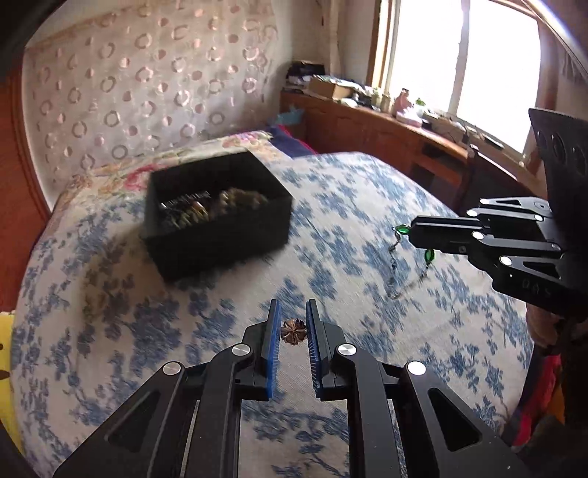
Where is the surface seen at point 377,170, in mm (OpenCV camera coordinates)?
(160, -153, 391)

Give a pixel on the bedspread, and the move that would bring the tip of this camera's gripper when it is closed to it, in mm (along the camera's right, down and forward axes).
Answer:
[349, 206], offset (74, -93, 160)

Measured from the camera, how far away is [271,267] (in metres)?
0.207

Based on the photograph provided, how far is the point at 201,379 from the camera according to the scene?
65 mm

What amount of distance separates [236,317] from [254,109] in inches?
86.05

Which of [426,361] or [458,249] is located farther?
[426,361]

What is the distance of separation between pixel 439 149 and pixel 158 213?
1.369m

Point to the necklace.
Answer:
(430,255)

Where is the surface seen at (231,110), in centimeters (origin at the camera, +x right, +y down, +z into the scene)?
(-57.2, -127.7, 173.3)

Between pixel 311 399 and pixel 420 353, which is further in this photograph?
pixel 420 353

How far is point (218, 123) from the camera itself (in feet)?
5.796

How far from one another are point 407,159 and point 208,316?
1377 mm

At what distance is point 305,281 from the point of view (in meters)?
0.199

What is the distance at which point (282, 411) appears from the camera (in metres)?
0.120

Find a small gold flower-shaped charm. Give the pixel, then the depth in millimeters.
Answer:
[293, 332], 122 millimeters

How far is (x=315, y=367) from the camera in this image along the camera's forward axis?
7.5cm

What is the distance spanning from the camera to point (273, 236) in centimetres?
20.6

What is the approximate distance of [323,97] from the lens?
150.7cm

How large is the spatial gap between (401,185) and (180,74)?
196.8 cm

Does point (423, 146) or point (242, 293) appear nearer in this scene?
point (242, 293)
